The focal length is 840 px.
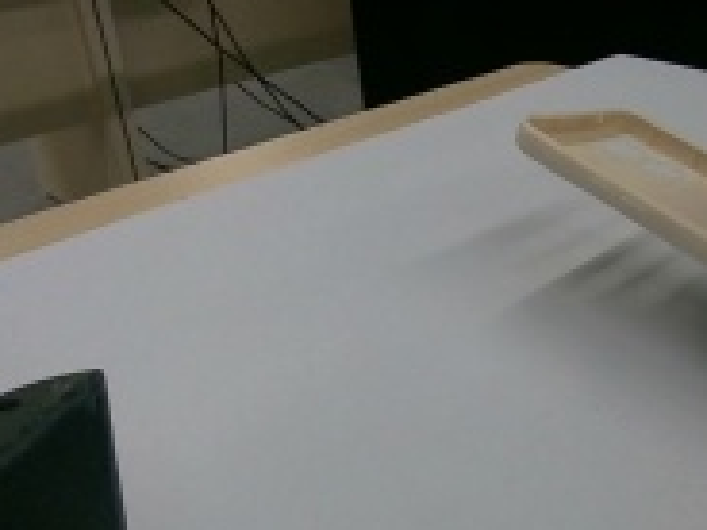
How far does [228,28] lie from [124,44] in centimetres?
21.8

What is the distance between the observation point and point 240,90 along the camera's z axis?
1864 mm

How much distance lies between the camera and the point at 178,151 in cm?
184.9

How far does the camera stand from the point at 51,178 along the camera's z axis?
6.770 ft

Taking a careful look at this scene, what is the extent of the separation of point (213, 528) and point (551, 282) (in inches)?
7.54

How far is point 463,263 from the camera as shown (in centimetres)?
39.8

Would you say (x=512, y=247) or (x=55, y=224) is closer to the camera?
(x=512, y=247)

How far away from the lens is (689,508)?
0.24m

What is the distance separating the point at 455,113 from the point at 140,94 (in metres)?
1.28

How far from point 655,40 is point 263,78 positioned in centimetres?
91.3

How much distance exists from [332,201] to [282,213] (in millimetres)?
29

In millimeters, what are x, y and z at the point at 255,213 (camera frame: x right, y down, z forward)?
(-51, -27, 467)

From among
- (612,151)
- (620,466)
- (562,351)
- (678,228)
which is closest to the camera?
(620,466)

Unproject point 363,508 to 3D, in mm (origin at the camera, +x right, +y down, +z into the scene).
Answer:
(3, 77, 258)

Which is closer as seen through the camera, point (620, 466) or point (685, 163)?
point (620, 466)

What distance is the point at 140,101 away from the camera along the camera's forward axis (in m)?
1.76

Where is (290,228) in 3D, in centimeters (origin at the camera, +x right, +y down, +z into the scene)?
(-3.1, -1.8, 44.4)

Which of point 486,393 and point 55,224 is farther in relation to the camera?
point 55,224

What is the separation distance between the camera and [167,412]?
0.31 m

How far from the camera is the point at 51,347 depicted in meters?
0.36

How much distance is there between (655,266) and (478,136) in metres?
0.20

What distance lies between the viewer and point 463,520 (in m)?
0.25

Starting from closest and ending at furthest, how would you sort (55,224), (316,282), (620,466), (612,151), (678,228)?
1. (620,466)
2. (678,228)
3. (612,151)
4. (316,282)
5. (55,224)
